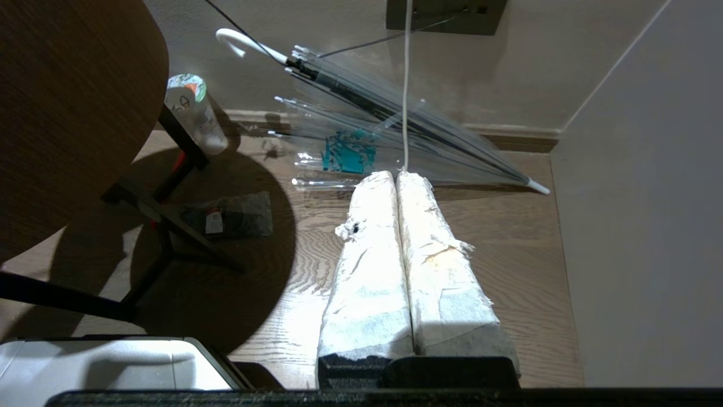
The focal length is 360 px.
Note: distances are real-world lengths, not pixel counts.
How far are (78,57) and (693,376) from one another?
735 mm

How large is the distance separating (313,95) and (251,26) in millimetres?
153

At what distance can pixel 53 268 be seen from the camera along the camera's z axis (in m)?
0.789

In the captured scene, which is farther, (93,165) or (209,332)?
(209,332)

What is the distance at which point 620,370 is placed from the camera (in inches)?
22.89

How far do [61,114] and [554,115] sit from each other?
2.760ft

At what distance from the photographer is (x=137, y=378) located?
449mm

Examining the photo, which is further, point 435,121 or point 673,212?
point 435,121

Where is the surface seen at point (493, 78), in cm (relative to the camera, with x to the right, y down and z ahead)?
(25.6, -24.6, 70.5)

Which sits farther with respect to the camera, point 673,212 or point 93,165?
point 673,212

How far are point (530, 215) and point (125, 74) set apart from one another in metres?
0.797

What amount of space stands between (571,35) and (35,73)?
2.292 feet

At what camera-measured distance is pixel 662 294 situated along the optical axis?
50.5cm

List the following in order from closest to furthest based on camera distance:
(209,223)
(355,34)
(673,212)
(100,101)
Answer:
1. (100,101)
2. (673,212)
3. (355,34)
4. (209,223)

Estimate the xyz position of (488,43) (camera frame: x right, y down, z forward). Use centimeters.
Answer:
(21.8, -27.9, 62.4)

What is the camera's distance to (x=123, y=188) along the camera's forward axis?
1.385 feet

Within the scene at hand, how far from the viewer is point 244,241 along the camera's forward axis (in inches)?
31.61

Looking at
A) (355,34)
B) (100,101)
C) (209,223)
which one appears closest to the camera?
(100,101)

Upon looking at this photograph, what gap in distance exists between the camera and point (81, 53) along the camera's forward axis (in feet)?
0.930

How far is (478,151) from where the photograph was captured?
2.518 feet

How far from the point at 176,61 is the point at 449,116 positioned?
23.03 inches

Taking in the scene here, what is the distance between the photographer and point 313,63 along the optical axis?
0.624 meters

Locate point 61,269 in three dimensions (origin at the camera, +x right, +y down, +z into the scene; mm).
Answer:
(-661, 141, 789)
